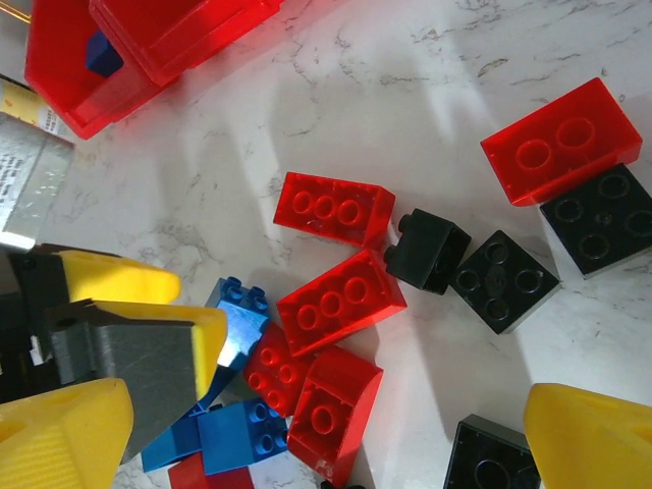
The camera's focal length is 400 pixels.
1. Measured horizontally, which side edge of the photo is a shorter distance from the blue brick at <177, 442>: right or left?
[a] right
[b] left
b
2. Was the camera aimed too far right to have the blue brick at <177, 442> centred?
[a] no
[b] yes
b
